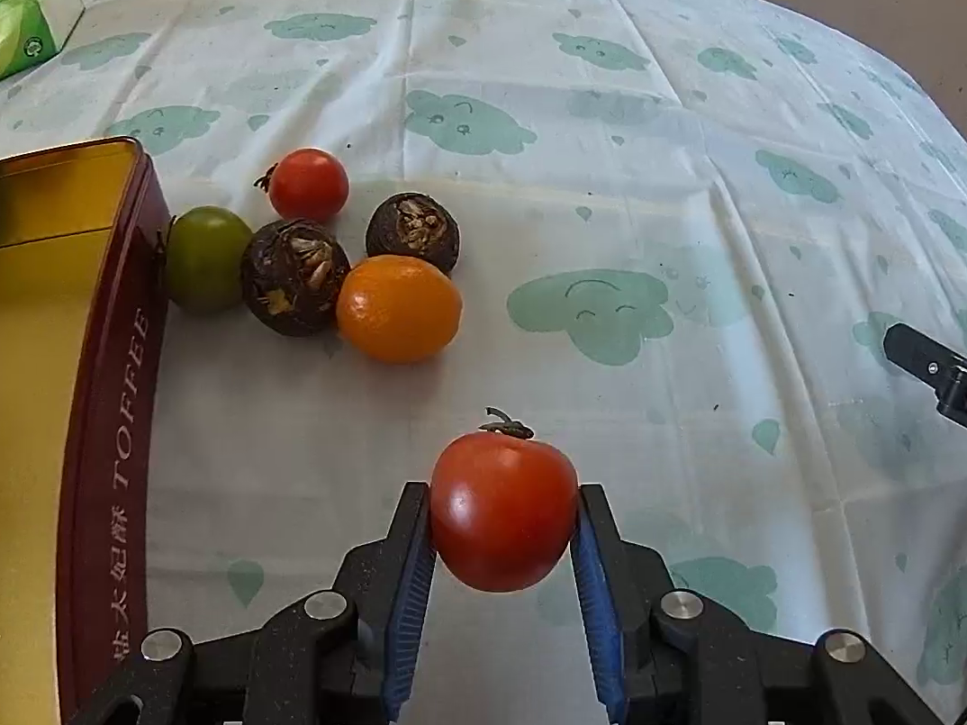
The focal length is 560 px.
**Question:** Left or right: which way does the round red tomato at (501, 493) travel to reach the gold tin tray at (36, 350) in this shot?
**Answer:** Left

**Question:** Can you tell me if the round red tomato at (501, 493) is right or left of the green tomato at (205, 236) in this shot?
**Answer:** Right

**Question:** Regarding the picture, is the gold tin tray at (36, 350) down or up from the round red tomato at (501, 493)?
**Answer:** Up

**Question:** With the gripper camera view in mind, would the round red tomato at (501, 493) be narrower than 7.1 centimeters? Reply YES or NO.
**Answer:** YES

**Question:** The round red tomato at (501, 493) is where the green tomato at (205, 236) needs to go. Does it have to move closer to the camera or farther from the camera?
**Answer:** Closer

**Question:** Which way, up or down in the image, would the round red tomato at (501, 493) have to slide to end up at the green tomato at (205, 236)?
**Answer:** Up

